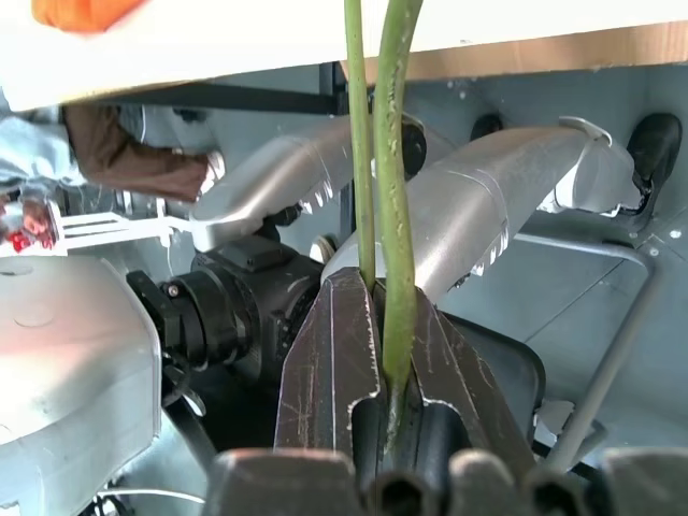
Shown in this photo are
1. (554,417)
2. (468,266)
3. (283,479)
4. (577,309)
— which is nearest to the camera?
(283,479)

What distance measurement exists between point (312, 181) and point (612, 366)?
1.373 ft

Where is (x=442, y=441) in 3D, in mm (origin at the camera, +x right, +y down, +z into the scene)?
(15, 27, 61)

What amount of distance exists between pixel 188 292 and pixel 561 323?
709mm

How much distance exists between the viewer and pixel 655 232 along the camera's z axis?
0.67 meters

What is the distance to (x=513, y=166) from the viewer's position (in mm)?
355

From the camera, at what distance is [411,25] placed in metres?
0.07

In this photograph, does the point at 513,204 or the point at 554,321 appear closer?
the point at 513,204

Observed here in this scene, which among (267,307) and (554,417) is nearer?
(267,307)

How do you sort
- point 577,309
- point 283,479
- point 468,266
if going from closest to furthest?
1. point 283,479
2. point 468,266
3. point 577,309

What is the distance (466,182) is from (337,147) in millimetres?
217

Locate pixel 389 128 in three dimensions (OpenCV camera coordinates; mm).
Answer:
(8, -20, 66)

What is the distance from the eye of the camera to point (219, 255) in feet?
1.19

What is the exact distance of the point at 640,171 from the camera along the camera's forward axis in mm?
611

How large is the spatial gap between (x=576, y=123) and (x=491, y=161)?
6.12 inches

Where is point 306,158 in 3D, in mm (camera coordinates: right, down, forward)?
(-34, -110, 487)

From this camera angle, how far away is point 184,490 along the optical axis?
28.6 centimetres

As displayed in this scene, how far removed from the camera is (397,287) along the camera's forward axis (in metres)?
0.07

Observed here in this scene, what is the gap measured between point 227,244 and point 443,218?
0.19m

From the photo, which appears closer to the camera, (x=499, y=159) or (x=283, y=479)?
(x=283, y=479)

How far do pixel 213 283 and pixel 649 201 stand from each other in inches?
25.56

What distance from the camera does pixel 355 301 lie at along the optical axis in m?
0.07

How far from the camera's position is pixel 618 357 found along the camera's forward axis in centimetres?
50.8
